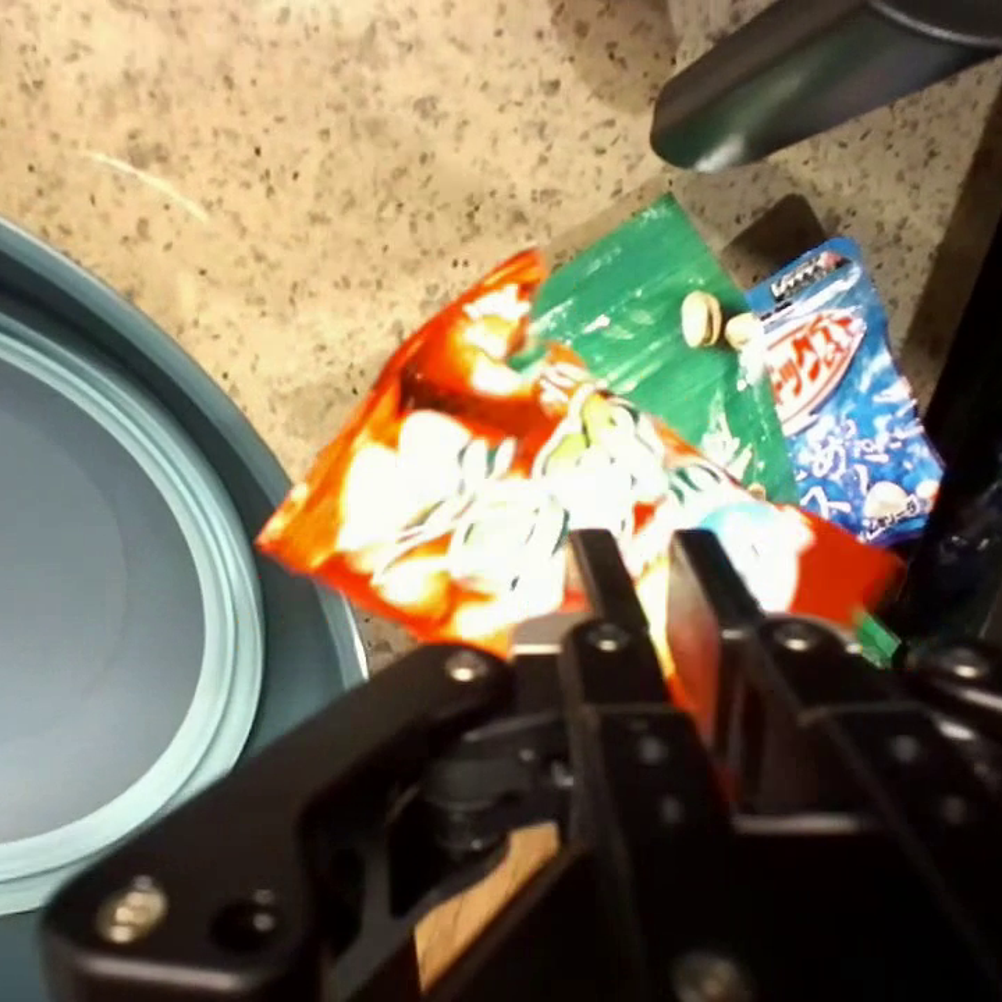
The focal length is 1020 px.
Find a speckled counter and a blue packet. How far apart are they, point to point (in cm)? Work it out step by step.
Speckled counter: pixel (281, 167), depth ≈ 32.5 cm
Blue packet: pixel (849, 397), depth ≈ 35.2 cm
Offset across the image ≈ 20.3 cm
Depth offset = 35.2 - 32.5 = 2.7 cm
Straight-line distance = √(offset across the image² + depth offset²) = √(20.3² + 2.7²) = 20.5 cm
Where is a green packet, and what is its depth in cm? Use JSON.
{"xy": [636, 327], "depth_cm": 33.1}
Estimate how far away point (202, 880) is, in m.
0.087
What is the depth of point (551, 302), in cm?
33.4
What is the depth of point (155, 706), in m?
0.336
